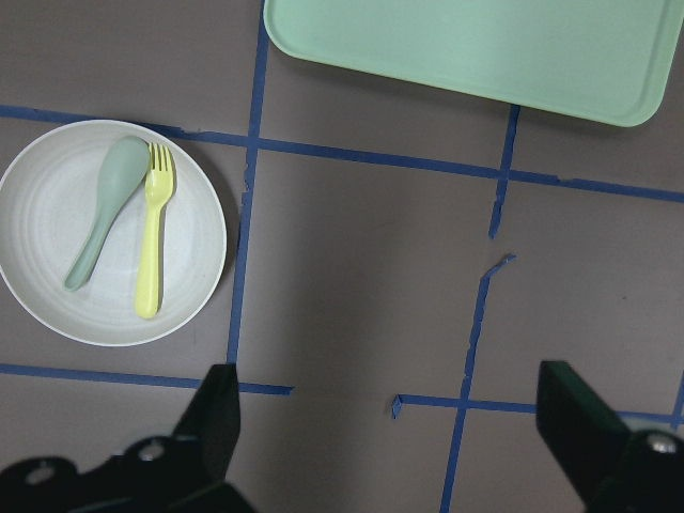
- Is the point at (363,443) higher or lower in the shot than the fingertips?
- Lower
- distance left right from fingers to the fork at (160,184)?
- Left 0.185 metres
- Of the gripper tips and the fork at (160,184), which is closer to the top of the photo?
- The fork at (160,184)
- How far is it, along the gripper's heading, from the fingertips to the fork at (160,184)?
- 0.292 metres
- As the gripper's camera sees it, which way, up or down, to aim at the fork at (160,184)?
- Up
